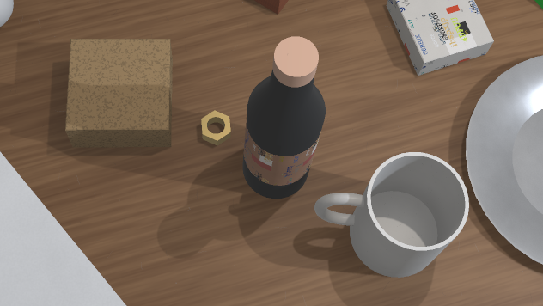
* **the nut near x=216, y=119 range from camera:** 829 mm.
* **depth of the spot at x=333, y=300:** 788 mm.
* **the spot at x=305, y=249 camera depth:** 802 mm.
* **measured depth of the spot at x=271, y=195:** 807 mm.
